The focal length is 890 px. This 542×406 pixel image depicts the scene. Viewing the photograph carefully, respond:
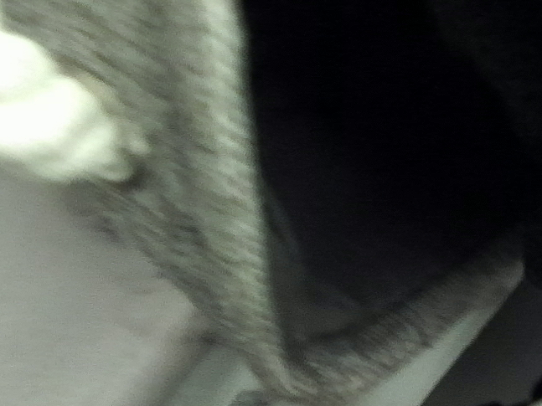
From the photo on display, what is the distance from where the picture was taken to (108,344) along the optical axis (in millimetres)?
307

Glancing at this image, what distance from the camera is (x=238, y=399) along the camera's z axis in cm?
37.4

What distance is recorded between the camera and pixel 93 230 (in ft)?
0.904

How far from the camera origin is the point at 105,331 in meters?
0.302

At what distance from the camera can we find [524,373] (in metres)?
0.500

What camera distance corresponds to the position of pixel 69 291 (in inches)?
11.17
